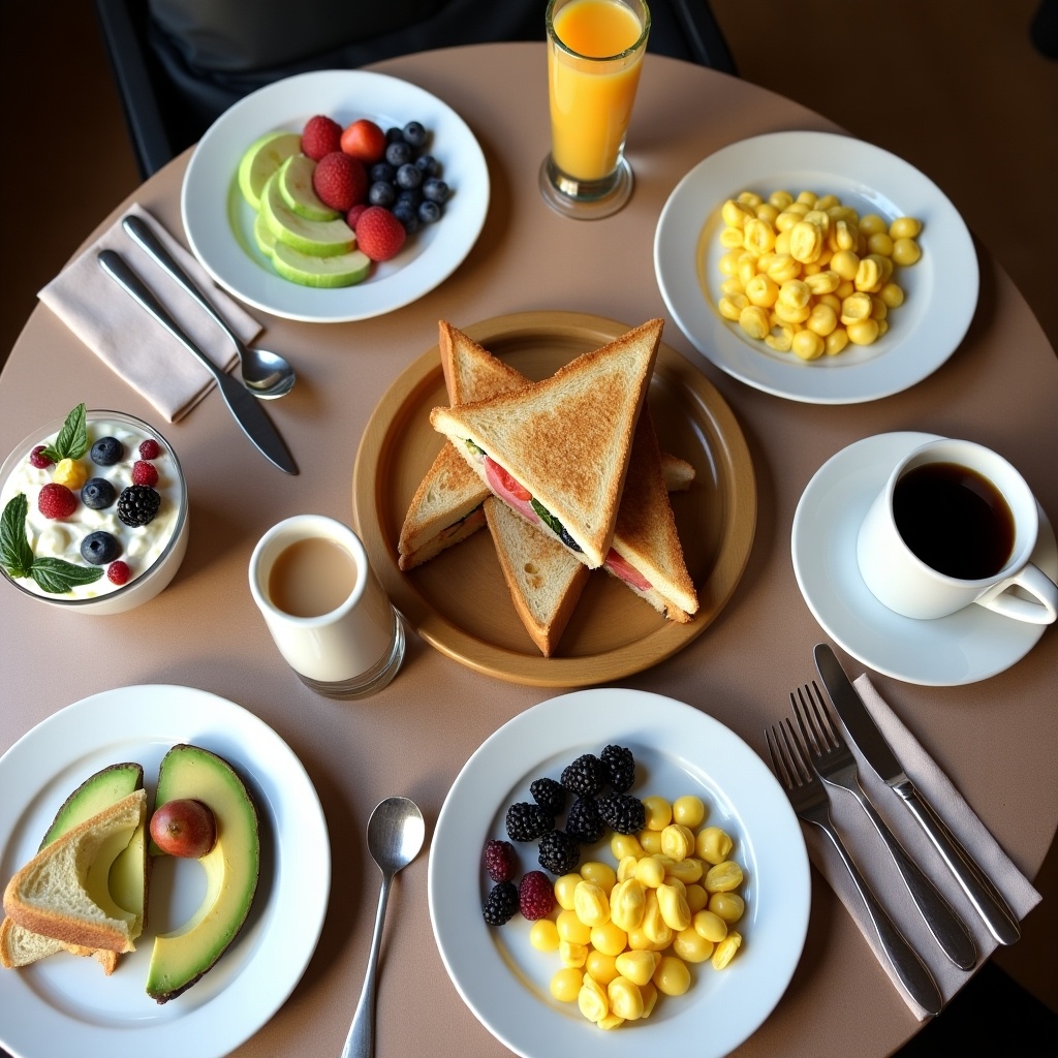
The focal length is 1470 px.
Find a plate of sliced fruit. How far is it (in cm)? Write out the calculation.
Location: (316, 230)
Opposite edges: (183, 216), (488, 176)
Span in pixels = sqrt((488 - 183)**2 + (216 - 176)**2) = 308 px
True span ~ 21.0 cm
Depth = focal length * true span / span in pixels = 1470 * 21.0 / 308 = 100.2 cm
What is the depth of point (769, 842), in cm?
83.0
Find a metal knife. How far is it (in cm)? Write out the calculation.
Location: (912, 798)
Opposite edges: (814, 650), (1014, 941)
Span in pixels = sqrt((1014 - 814)**2 + (941 - 650)**2) = 353 px
True span ~ 20.6 cm
Depth = focal length * true span / span in pixels = 1470 * 20.6 / 353 = 85.8 cm
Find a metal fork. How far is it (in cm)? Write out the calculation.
Location: (819, 816)
Opposite edges: (773, 727), (935, 1013)
Span in pixels = sqrt((935 - 773)**2 + (1013 - 727)**2) = 329 px
True span ~ 19.0 cm
Depth = focal length * true span / span in pixels = 1470 * 19.0 / 329 = 84.9 cm
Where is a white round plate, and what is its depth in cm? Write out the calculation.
Location: (857, 189)
Opposite edges: (663, 215), (971, 313)
Span in pixels = sqrt((971 - 663)**2 + (313 - 215)**2) = 323 px
True span ~ 21.9 cm
Depth = focal length * true span / span in pixels = 1470 * 21.9 / 323 = 99.7 cm
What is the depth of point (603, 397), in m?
0.935
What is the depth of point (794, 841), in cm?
82.5
